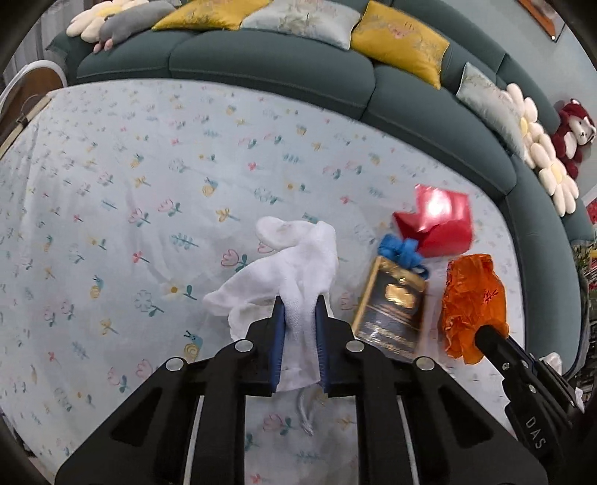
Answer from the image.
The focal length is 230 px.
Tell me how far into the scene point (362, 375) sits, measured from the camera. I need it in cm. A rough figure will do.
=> About 6 centimeters.
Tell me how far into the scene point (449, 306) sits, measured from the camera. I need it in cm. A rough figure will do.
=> About 14 centimeters.
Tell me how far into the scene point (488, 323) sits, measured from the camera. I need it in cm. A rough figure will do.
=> About 11 centimeters.
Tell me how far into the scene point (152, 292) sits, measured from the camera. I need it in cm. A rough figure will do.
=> About 14 centimeters.
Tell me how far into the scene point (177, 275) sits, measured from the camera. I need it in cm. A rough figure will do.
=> About 15 centimeters.
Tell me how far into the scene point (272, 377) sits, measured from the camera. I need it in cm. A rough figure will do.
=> About 6 centimeters.
